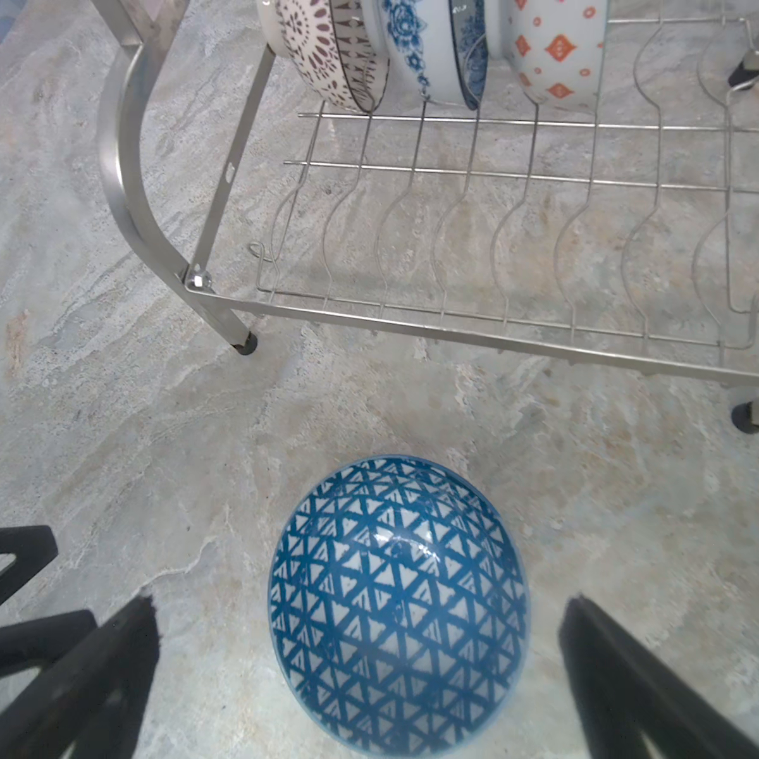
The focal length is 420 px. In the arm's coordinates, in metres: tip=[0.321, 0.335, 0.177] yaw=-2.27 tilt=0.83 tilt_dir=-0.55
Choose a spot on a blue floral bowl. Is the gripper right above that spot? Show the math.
Blue floral bowl: pixel (398, 586)
Where the gripper would land: (401, 588)
Offset right in the image ~ -0.001 m
Offset up in the image ~ 0.000 m
Image right, in the arm's axes = (cos(yaw), sin(yaw)) = (cos(-2.27), sin(-2.27)) = (-0.644, -0.765)
Image up, in the arm's axes = (-sin(yaw), cos(yaw)) = (0.765, -0.644)
Move = offset right * image right + offset up * image up = -0.001 * (-0.644, -0.765) + 0.000 * (0.765, -0.644) = (0.001, 0.001) m
Target = tip + move = (0.321, 0.335) + (0.001, 0.001) = (0.322, 0.336) m
Length of the move = sqrt(0.001**2 + 0.001**2) = 0.001 m
Lined up (within 0.02 m)? 0.001 < 0.02, so yes
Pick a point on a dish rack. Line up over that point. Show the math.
Dish rack: pixel (529, 314)
Where the gripper would land: (401, 588)
Offset right in the image ~ 0.080 m
Offset up in the image ~ 0.150 m
Image right, in the arm's axes = (cos(yaw), sin(yaw)) = (cos(-2.27), sin(-2.27)) = (-0.644, -0.765)
Image up, in the arm's axes = (-sin(yaw), cos(yaw)) = (0.765, -0.644)
Move = offset right * image right + offset up * image up = 0.080 * (-0.644, -0.765) + 0.150 * (0.765, -0.644) = (0.063, -0.158) m
Target = tip + move = (0.321, 0.335) + (0.063, -0.158) = (0.384, 0.177) m
Length of the move = sqrt(0.063**2 + (-0.158)**2) = 0.170 m
Already lined up (within 0.02 m)? 0.170 >= 0.02, so no
